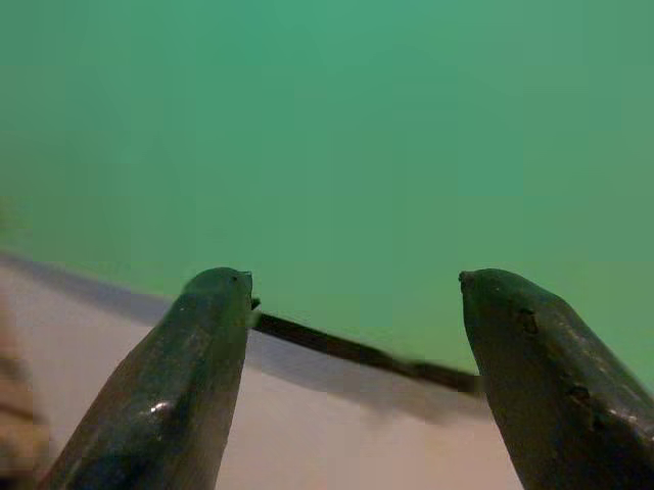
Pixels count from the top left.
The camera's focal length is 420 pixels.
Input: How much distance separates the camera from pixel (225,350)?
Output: The camera is 7.5 cm from pixel (225,350).
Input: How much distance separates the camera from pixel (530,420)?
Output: The camera is 7.1 cm from pixel (530,420).
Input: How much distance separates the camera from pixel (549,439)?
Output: The camera is 6.6 cm from pixel (549,439).
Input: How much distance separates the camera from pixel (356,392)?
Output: The camera is 32.0 cm from pixel (356,392).
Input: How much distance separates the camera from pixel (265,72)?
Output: The camera is 21.7 cm from pixel (265,72).
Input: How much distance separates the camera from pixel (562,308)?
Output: The camera is 7.2 cm from pixel (562,308).
